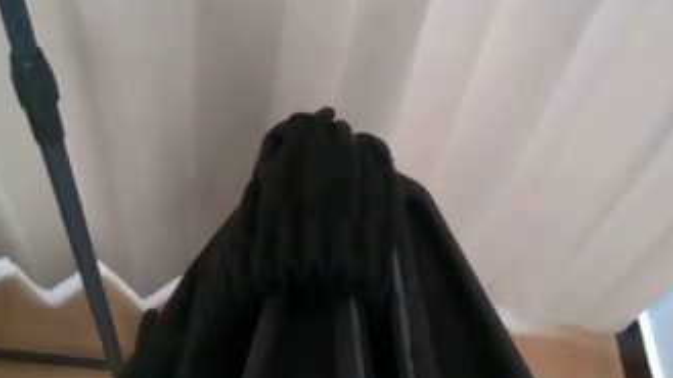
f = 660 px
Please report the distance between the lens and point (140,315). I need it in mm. 1297 mm
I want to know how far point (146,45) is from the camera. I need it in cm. 83.8 cm
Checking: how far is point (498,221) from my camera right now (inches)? 44.5 in
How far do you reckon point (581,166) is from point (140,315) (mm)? 855 mm
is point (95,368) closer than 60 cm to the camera nope
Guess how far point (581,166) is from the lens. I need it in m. 0.998 m
